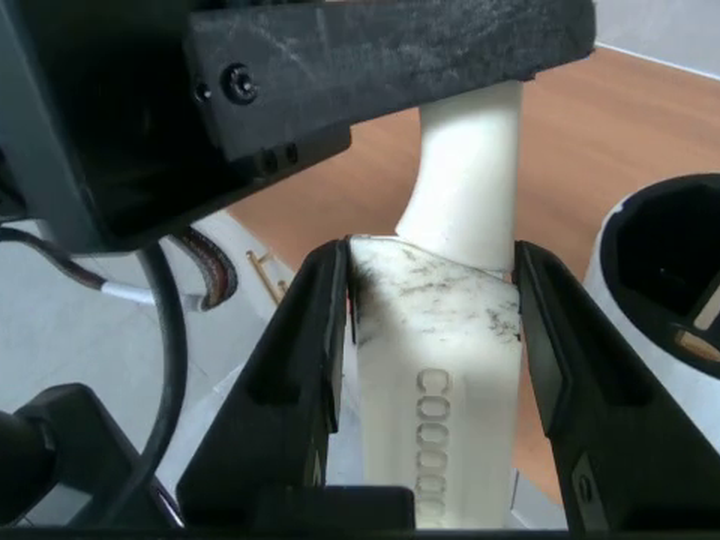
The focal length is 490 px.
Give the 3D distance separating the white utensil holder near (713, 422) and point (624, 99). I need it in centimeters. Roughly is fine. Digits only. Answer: 61
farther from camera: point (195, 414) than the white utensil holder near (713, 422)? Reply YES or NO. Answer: YES
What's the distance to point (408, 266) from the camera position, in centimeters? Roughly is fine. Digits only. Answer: 13
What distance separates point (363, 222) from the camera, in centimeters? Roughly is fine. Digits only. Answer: 62
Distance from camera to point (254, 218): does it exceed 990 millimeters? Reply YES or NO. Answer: NO
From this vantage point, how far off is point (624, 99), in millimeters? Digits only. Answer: 687
